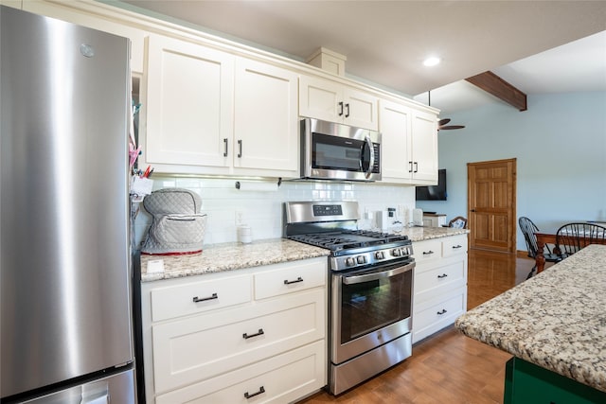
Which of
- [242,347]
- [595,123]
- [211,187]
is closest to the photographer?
[242,347]

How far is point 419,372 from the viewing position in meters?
1.97

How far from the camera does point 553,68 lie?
156 inches

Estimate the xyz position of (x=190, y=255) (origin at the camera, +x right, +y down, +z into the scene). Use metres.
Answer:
(-0.62, 0.30, 1.53)

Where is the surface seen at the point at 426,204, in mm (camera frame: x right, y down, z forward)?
(3340, 77, 7453)

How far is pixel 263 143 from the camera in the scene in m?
1.87

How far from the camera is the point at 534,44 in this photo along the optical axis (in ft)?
6.99

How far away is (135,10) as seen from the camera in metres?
1.75

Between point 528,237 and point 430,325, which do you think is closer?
point 430,325

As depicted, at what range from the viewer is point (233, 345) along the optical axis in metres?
1.40

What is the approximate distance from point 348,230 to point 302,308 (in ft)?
3.42

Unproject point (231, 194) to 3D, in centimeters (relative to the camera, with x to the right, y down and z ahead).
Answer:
(-52, -6, 202)

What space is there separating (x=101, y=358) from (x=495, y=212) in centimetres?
709

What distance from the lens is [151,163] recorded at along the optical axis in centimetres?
152

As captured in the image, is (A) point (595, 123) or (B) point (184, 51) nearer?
(B) point (184, 51)

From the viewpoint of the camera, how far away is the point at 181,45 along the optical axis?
5.18ft

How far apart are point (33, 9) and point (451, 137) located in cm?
740

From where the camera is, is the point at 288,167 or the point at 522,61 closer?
the point at 288,167

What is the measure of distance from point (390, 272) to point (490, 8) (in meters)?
1.80

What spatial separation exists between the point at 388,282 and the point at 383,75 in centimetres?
199

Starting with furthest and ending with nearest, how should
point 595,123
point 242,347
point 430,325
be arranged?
point 595,123 > point 430,325 > point 242,347

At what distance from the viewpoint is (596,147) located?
15.5 ft

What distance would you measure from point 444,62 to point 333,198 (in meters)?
1.54
